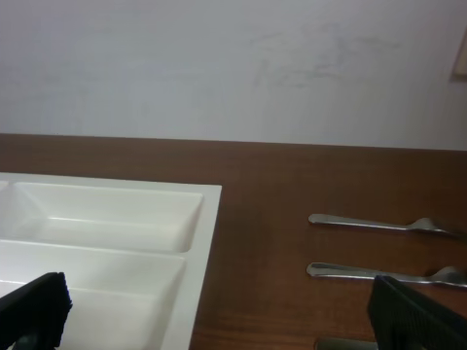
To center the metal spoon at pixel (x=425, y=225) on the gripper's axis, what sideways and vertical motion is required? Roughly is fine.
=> Right: 26 cm and down: 15 cm.
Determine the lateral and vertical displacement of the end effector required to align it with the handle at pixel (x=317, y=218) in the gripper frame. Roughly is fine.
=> Right: 13 cm and down: 15 cm.
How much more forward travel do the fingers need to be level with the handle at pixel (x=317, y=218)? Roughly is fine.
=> 27 cm.
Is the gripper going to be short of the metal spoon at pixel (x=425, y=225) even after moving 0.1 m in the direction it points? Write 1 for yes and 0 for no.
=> 1
